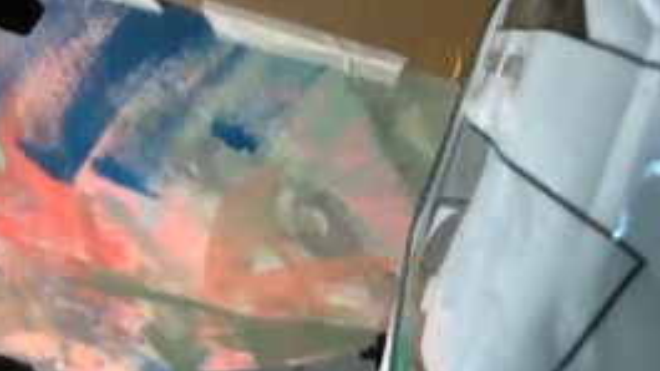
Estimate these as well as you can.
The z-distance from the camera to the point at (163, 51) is 96.9 cm.
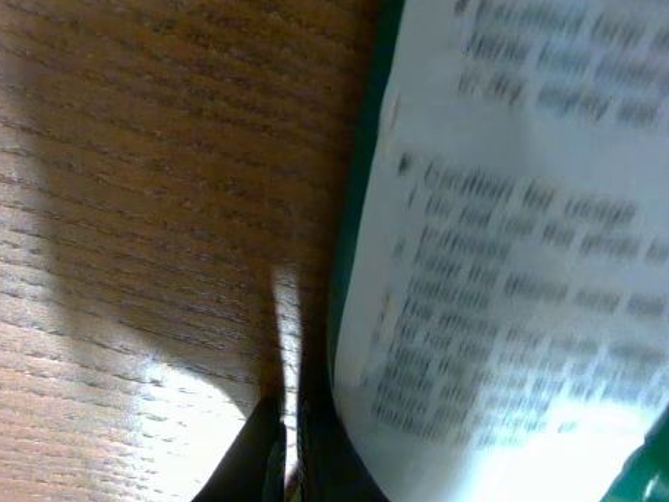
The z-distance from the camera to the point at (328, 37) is 6.6 cm.
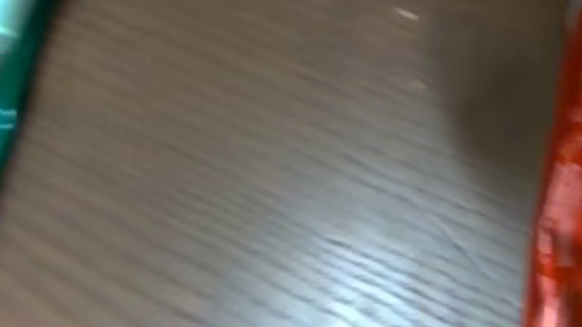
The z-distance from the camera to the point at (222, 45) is 19.4 cm.
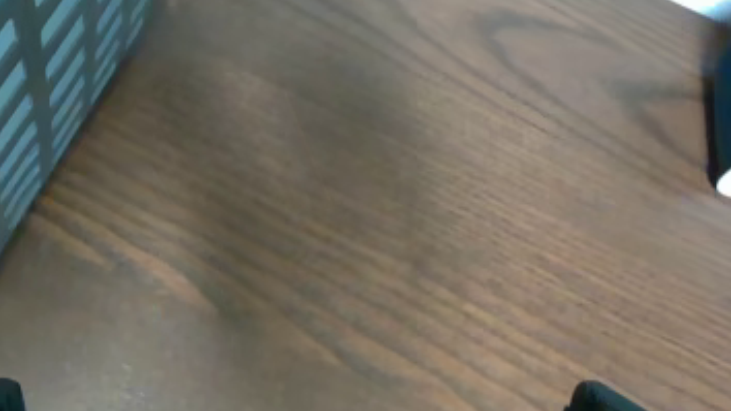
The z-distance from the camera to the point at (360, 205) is 39.9 cm.
